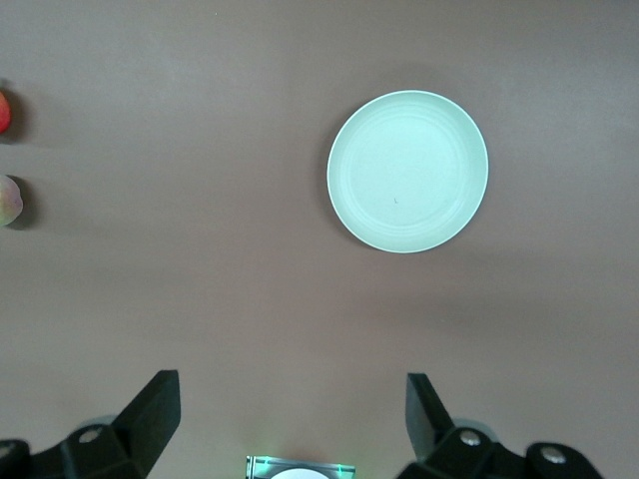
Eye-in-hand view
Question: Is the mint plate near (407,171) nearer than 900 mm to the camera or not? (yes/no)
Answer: yes

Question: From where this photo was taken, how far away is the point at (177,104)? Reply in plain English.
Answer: It's 543 mm away.

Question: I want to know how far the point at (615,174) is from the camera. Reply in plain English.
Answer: It's roughly 558 mm from the lens.

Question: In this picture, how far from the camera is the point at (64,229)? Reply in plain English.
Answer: 587 mm, roughly.

